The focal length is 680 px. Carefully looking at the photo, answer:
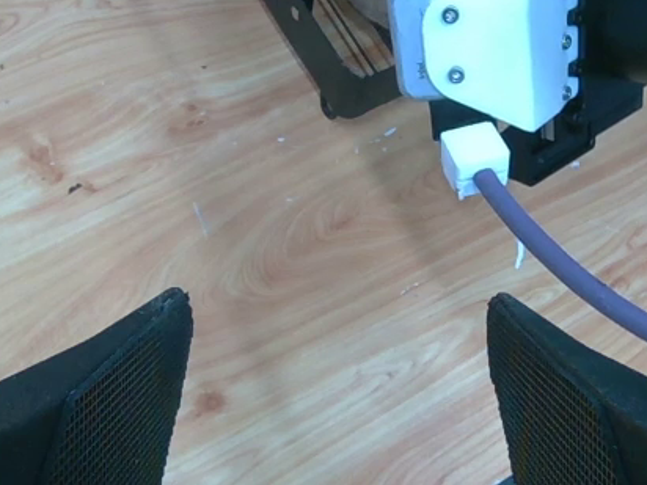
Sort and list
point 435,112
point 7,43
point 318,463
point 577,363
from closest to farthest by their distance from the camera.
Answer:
point 577,363, point 435,112, point 318,463, point 7,43

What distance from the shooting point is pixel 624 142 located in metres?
0.45

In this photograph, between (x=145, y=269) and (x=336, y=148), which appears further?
(x=336, y=148)

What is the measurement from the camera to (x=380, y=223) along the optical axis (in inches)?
16.25

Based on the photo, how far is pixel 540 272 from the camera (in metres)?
0.42

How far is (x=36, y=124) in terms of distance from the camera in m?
0.40

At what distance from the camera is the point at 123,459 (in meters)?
0.10

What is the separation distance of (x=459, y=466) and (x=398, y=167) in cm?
18.0

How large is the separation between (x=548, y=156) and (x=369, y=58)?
191 millimetres

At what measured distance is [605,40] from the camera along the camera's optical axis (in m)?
0.25

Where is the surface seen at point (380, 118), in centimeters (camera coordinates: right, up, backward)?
(3.7, 8.0, -43.4)

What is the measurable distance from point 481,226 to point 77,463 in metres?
0.36

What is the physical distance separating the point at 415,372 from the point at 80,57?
0.916ft

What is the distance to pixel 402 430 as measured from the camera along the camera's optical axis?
1.243 feet

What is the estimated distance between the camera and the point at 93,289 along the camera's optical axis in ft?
1.24

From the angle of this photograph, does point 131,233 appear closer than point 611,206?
Yes

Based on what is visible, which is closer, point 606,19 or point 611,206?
point 606,19

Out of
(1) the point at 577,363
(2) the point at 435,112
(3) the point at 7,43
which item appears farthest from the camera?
(3) the point at 7,43

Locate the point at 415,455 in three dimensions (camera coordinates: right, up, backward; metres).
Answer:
(0.051, -0.117, -0.376)

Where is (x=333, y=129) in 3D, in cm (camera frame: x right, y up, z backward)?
(0.7, 7.2, -42.7)

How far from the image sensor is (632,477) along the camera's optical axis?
2.91 inches

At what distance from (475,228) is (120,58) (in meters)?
0.24

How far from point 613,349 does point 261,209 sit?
9.03 inches
